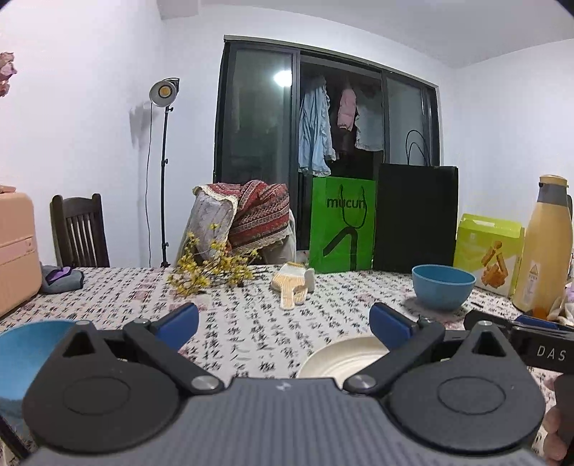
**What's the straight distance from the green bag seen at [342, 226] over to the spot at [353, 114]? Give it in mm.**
2540 millimetres

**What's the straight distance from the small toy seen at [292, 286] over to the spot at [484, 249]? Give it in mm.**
546 millimetres

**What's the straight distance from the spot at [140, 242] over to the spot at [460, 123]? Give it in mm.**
3681 millimetres

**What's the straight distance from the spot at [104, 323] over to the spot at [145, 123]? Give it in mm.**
1805 millimetres

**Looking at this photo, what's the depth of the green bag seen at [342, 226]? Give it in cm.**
76.3 centimetres

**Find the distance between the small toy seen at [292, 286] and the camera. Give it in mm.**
608 millimetres

